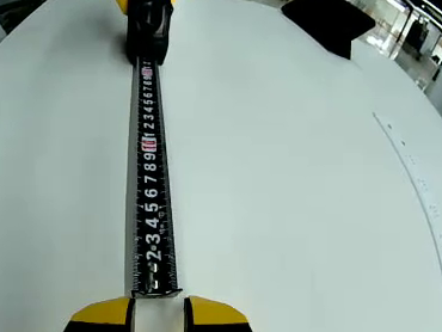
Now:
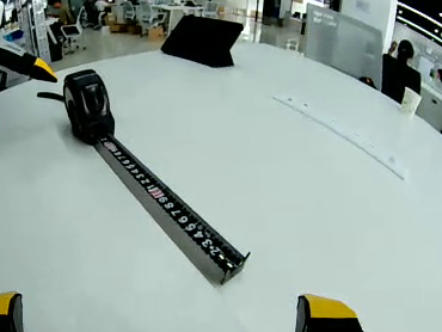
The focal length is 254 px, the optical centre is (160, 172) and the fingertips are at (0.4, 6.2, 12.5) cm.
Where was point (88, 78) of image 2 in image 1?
out of view
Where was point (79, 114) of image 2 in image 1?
[132, 27]
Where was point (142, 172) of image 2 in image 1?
[155, 114]
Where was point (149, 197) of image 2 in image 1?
[137, 146]
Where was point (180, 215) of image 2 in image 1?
[152, 186]
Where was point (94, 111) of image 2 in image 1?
[147, 29]
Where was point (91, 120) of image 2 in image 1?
[142, 37]
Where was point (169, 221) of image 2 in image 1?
[135, 184]
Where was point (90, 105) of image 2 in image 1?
[142, 21]
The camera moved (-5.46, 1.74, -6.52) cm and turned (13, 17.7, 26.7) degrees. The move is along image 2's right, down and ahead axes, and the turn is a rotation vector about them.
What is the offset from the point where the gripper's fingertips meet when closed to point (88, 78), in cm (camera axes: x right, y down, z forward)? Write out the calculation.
In image 1: out of view, so can't triangulate
Depth ≈ 29.2 cm
Right of the camera ≈ -8.9 cm
Down from the camera ≈ -11.8 cm
Offset = (right, down, depth) - fingertips = (-8.9, -11.8, 29.2) - (0.4, 6.2, 12.5) = (-9.3, -18.0, 16.7) cm
Between the fingers? no
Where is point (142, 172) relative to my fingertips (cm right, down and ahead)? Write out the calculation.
In image 1: (155, 114)
Lens distortion: small
With the camera's turn undone = (155, 114) rotated by (-13, -17.7, -26.7) degrees = (63, 197)
Parallax in x = 63 - 142 = -79 px
Pixels from centre = 63 - 160 = -97 px
Depth = (focal length × move right - pixels from centre × move ahead) / parallax = (254 × (-5.46) - (-97) × (-6.52)) / (-79) = (-1386.84 - 632.44) / (-79) = -2019.28 / (-79) = 25.6 cm
Right of the camera = (x - centre x) × depth / focal length = (142 - 160) × 25.6 / 254 = -1.8 cm
Down from the camera = (y - centre y) × depth / focal length = (172 - 172) × 25.6 / 254 = 0.0 cm
Offset = (right, down, depth) - fingertips = (-1.8, 0.0, 25.6) - (0.4, 6.2, 12.5) = (-2.2, -6.2, 13.1) cm
Between the fingers? no
